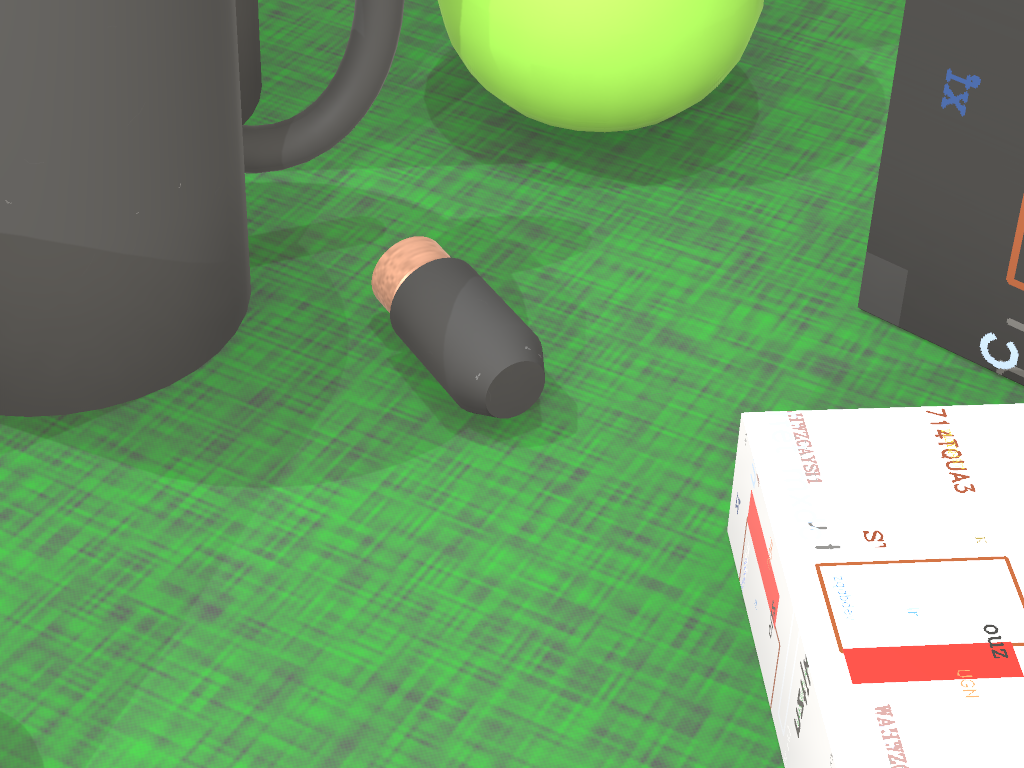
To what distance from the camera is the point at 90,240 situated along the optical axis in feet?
1.333

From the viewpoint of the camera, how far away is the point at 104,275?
0.412 meters

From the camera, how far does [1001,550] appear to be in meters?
0.362

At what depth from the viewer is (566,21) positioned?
0.472m

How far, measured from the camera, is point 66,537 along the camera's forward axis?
40.1cm

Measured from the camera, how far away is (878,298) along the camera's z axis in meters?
0.458

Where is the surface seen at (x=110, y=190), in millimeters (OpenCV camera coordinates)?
(-73, -35, 402)

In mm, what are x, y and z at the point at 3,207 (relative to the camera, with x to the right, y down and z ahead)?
(-92, -32, 397)

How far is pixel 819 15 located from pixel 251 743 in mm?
281

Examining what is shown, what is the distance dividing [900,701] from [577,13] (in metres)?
0.192

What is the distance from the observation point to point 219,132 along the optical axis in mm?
419

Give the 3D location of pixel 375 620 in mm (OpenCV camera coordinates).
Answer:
(-24, 42, 386)

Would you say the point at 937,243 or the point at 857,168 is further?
the point at 857,168

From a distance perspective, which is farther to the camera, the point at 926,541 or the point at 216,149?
the point at 216,149

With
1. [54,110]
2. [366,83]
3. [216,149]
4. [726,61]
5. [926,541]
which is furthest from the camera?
[726,61]

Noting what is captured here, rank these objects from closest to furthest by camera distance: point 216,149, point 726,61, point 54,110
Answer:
1. point 54,110
2. point 216,149
3. point 726,61

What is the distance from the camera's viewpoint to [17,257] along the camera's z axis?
40.4 cm

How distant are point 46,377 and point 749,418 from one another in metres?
0.136

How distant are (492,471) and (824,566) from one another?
0.273ft

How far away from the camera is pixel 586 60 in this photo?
47.7cm

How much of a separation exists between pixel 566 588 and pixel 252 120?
0.563 feet

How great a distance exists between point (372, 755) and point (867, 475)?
0.096 meters

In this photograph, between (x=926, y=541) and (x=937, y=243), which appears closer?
(x=926, y=541)
